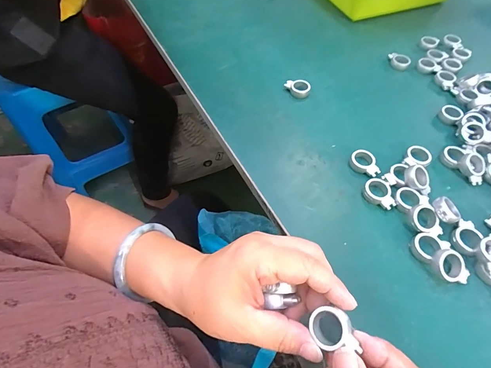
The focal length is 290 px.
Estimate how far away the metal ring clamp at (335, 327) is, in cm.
18.6
